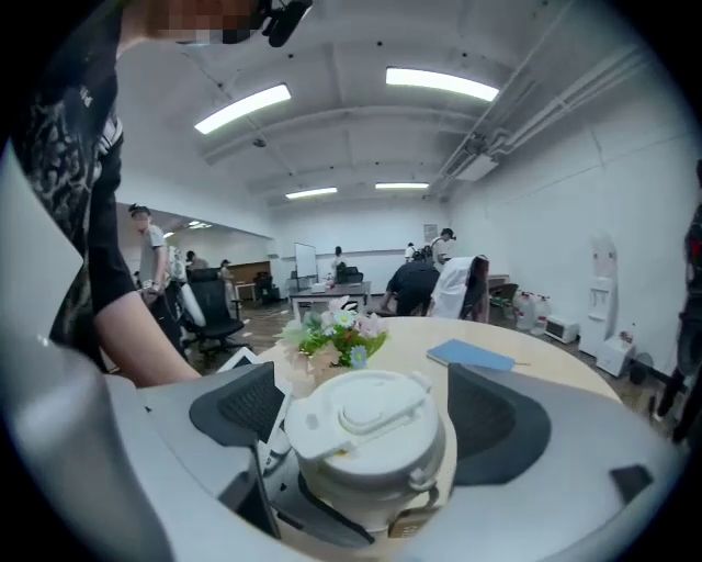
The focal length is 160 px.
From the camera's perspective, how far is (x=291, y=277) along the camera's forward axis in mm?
5206

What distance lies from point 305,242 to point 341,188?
202.1 centimetres

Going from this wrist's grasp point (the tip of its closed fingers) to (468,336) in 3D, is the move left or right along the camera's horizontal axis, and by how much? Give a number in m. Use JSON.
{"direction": "right", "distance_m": 0.431}

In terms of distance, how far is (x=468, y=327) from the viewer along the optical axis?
60.7cm

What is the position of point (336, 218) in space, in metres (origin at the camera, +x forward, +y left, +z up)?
(4.988, 0.574, 2.042)

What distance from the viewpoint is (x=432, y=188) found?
4081 millimetres

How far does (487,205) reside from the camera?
2.896 meters

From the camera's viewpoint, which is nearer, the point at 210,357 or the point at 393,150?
the point at 210,357

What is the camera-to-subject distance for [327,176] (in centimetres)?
384.3

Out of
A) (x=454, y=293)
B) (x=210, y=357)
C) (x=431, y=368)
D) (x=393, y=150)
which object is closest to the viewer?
(x=431, y=368)

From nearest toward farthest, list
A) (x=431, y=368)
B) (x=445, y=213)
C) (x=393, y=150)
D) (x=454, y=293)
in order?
1. (x=431, y=368)
2. (x=454, y=293)
3. (x=393, y=150)
4. (x=445, y=213)

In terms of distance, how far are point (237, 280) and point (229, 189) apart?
2.852 metres

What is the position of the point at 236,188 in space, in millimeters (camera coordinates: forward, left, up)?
(3404, 3052, 2476)

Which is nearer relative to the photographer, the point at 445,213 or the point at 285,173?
the point at 285,173

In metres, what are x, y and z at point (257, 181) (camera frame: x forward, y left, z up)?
(3.627, 2.583, 2.720)

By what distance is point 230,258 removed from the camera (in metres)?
4.495

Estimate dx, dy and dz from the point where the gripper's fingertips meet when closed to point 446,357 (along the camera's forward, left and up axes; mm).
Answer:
(303, -267, -153)

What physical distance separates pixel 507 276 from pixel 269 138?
16.592 feet

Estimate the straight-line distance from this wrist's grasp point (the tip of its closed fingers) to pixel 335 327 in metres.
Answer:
0.197

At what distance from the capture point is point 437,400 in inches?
11.04

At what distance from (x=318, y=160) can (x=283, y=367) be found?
4.233 metres

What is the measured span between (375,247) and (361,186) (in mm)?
1851

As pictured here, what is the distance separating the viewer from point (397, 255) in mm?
4915

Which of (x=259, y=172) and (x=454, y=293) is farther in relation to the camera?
(x=259, y=172)

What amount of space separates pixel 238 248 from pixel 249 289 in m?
1.381

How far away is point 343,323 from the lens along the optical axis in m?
0.284

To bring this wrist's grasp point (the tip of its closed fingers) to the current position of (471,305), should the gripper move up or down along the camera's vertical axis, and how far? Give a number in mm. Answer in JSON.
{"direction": "down", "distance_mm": 71}
